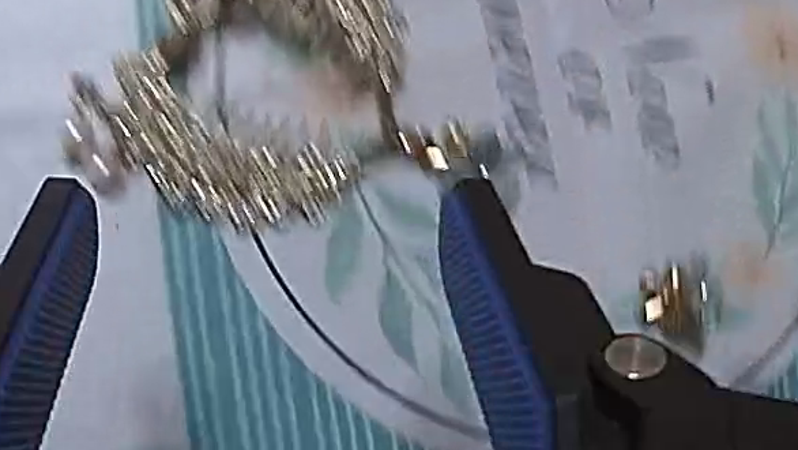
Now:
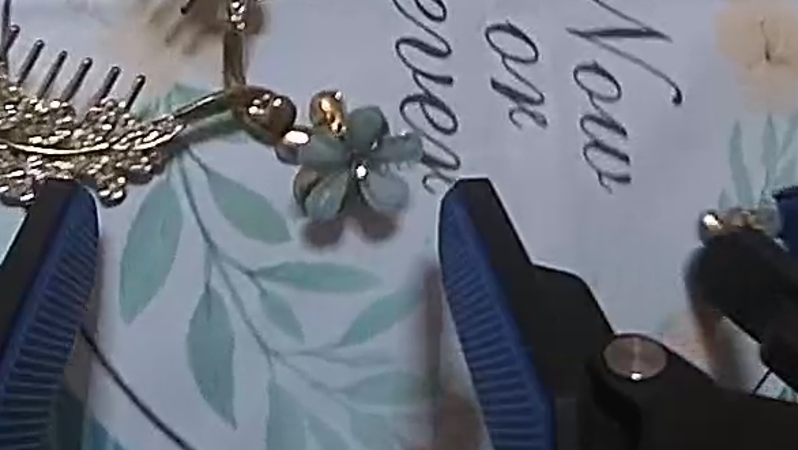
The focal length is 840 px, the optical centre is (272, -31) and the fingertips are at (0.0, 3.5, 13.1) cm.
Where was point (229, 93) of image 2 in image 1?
[386, 133]
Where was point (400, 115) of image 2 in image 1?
[506, 131]
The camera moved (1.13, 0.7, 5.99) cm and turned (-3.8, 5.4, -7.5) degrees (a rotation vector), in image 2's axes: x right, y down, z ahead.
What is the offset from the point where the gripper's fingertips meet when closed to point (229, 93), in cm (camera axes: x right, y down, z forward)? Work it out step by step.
In image 1: (386, 133)
Lens distortion: small
With the camera's turn undone = (386, 133) rotated by (3.8, -5.4, 7.5) degrees = (287, 83)
Parallax in x = 287 - 229 = 58 px
Pixels from centre = 287 - 272 = 15 px
Depth = (focal length * move right - pixels from centre * move ahead) / parallax = (840 * 1.13 - 15 * 5.99) / 58 = (949.2 - 89.85) / 58 = 859.35 / 58 = 14.8 cm
Right of the camera = (x - centre x) * depth / focal length = (229 - 272) * 14.8 / 840 = -0.8 cm
Down from the camera = (y - centre y) * depth / focal length = (93 - (-31)) * 14.8 / 840 = 2.2 cm
Offset = (right, down, depth) - fingertips = (-0.8, 2.2, 14.8) - (0.0, 3.5, 13.1) = (-0.8, -1.3, 1.7) cm
If I closed now, would that point be between the fingertips? no
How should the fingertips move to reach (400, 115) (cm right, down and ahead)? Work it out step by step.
In image 1: (506, 131)
Lens distortion: too large to triangulate
Depth by eye: about 14.8 cm
Right of the camera = (x - centre x) * depth / focal length = (400 - 272) * 14.8 / 840 = 2.3 cm
Down from the camera = (y - centre y) * depth / focal length = (115 - (-31)) * 14.8 / 840 = 2.6 cm
Offset = (right, down, depth) - fingertips = (2.3, 2.6, 14.8) - (0.0, 3.5, 13.1) = (2.3, -0.9, 1.7) cm
If I closed now, would that point be between the fingertips? no
